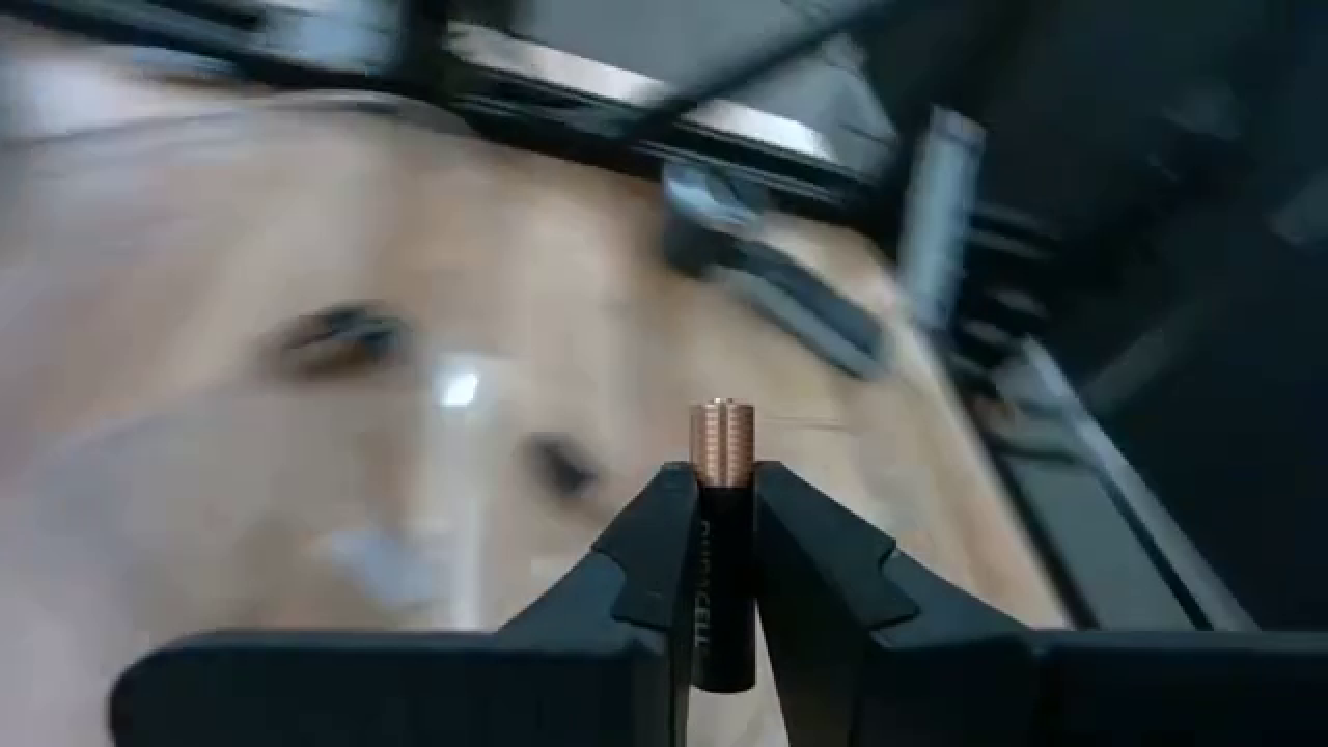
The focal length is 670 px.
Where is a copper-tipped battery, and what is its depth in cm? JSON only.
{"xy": [721, 418], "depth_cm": 10.2}
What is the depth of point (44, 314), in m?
0.270
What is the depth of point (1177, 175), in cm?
60.1
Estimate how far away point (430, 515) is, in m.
0.268
